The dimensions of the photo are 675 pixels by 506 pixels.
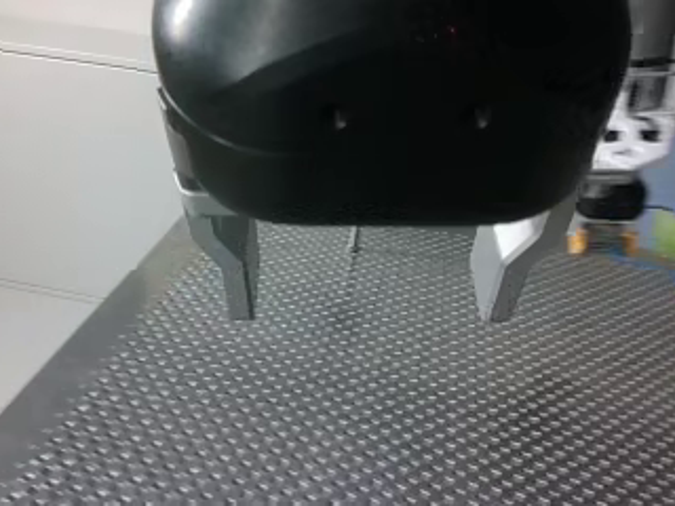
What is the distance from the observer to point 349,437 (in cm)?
57.6

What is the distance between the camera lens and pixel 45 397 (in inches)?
22.61

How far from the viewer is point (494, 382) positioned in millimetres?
668

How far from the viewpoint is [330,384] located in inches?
24.94

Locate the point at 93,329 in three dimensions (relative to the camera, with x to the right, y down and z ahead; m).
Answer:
(-0.256, 0.081, 0.666)

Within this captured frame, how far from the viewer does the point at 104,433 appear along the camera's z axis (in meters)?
0.55

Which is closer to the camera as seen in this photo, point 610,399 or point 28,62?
point 610,399

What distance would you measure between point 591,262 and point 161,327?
1.993ft

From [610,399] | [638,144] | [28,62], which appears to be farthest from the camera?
[28,62]

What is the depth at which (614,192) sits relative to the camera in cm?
67.2

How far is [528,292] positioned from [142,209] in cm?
111.5

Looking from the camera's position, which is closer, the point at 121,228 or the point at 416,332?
the point at 416,332

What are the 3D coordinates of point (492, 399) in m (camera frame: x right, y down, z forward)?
(0.155, 0.147, 0.643)

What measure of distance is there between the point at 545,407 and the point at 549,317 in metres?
0.17

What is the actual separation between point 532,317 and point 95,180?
4.024 ft

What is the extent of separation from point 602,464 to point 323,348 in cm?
28.7

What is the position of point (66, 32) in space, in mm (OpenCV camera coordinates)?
(-676, -549, 1607)

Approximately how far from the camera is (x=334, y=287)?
791 millimetres

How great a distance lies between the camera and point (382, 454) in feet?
1.84

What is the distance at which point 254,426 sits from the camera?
0.57 m

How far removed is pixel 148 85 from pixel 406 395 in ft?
3.67

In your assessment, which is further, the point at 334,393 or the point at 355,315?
the point at 355,315

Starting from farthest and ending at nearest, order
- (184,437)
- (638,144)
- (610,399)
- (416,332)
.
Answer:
(416,332) → (610,399) → (638,144) → (184,437)
